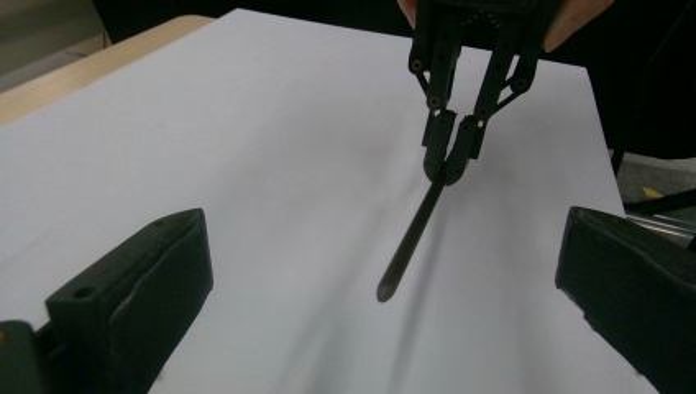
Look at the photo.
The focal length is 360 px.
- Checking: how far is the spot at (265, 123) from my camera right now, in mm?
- It's roughly 327 mm from the lens.
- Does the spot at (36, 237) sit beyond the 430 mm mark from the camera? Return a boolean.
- False
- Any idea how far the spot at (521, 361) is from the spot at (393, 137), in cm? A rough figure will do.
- 20 cm
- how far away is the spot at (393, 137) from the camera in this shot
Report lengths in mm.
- Approximately 325 mm.
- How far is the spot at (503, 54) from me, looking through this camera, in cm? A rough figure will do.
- About 17 cm.
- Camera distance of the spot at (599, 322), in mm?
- That's 79 mm.
